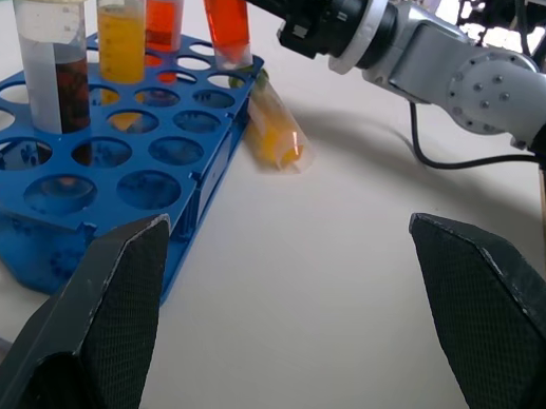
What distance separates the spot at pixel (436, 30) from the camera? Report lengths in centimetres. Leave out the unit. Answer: 27.0
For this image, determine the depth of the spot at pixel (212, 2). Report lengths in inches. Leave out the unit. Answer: 10.8
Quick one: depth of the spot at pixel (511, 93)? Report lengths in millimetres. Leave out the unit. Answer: 270
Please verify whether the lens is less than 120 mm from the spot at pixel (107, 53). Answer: No.
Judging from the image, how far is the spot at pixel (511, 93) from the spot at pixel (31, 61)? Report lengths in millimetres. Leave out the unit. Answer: 275
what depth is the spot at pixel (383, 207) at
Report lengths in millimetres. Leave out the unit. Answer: 290
